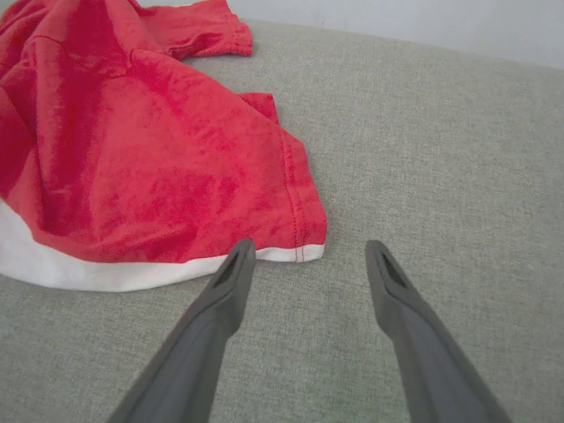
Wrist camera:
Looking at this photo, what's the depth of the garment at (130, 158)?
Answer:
It's 18.6 centimetres away.
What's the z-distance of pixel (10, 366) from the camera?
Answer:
Pixel (10, 366) sits about 15.4 centimetres away.
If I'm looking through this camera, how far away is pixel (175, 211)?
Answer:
Roughly 16.7 centimetres.
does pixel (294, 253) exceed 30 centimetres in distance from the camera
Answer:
No
